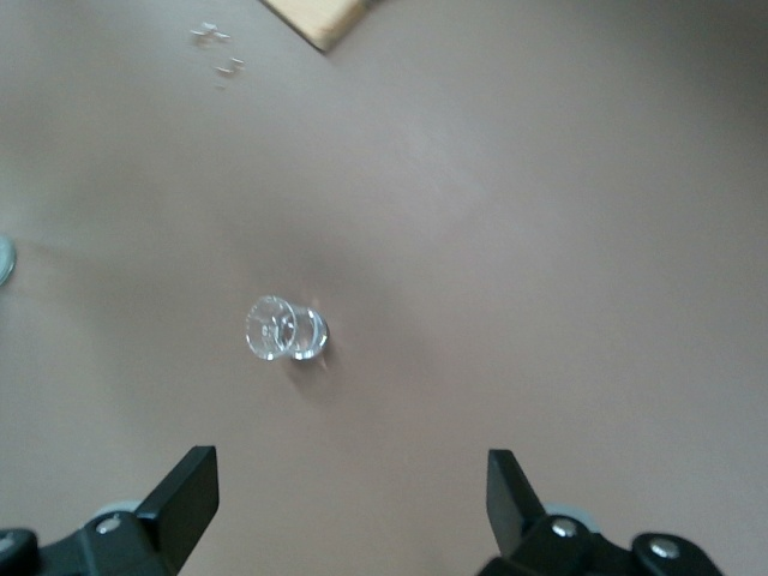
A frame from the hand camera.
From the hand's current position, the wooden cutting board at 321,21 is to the left.
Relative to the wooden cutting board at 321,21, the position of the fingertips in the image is lower.
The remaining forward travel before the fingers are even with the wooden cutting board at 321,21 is 326mm.
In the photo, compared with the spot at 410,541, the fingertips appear higher.
